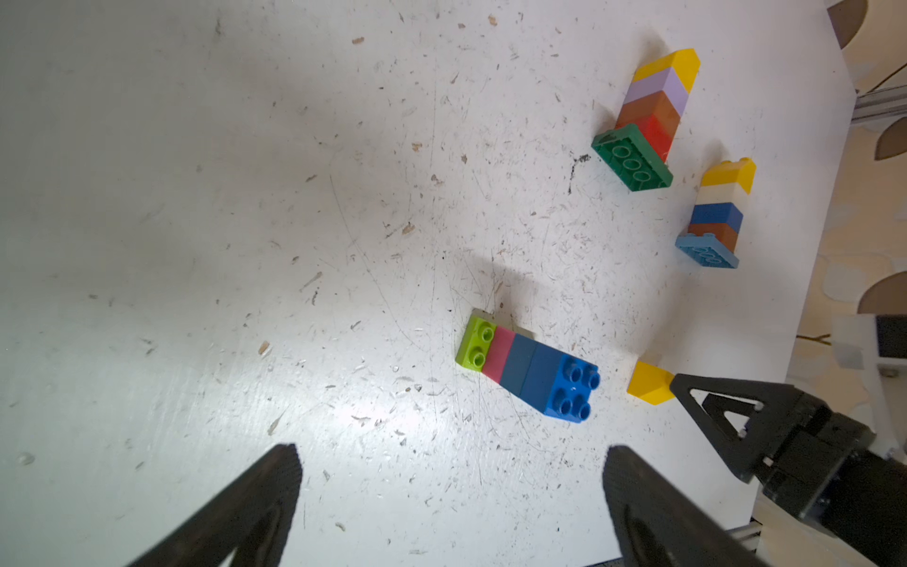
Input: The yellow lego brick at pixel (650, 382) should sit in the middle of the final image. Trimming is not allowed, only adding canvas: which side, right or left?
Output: right
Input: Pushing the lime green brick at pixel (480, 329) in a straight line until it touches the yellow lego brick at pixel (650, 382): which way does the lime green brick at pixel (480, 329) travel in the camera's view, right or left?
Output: right
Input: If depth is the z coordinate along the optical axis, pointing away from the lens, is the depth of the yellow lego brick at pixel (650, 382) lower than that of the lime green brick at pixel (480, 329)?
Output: no
